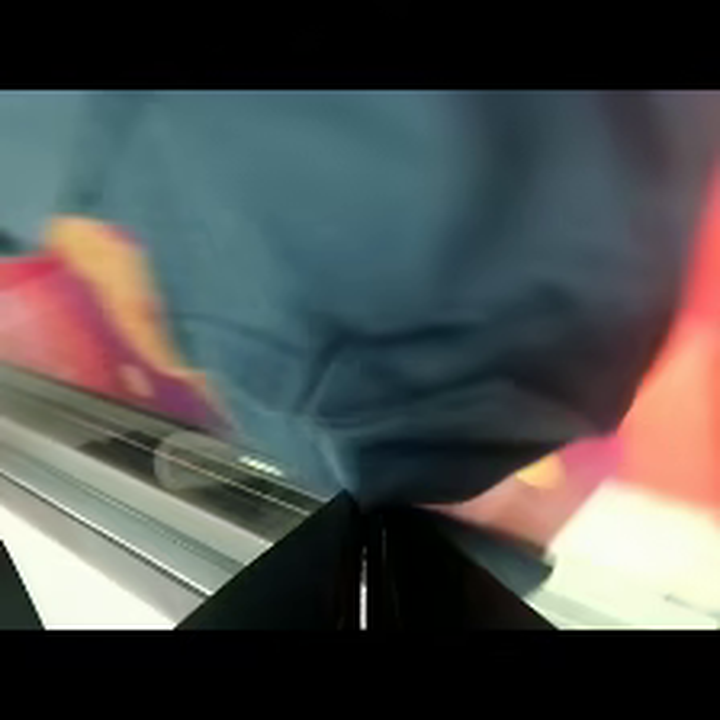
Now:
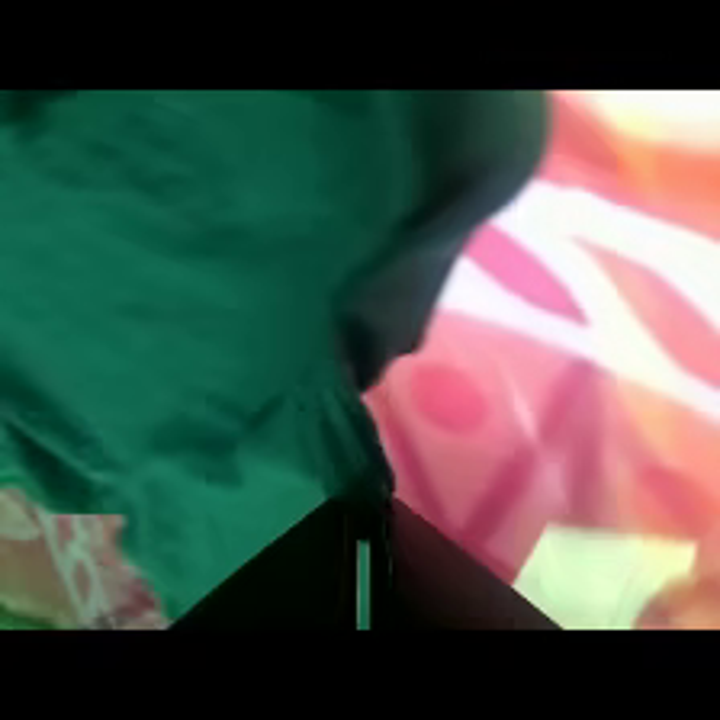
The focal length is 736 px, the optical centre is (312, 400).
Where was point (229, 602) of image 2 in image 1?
on the gripper
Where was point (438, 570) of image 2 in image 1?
on the gripper
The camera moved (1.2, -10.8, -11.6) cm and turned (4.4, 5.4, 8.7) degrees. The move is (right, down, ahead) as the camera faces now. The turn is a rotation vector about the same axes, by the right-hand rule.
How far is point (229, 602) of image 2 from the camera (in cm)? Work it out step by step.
In image 1: it moves with the camera, so can't triangulate
Depth by eye ≈ 10.9 cm
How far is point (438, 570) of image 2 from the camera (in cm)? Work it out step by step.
In image 1: it moves with the camera, so can't triangulate
Depth by eye ≈ 12.2 cm
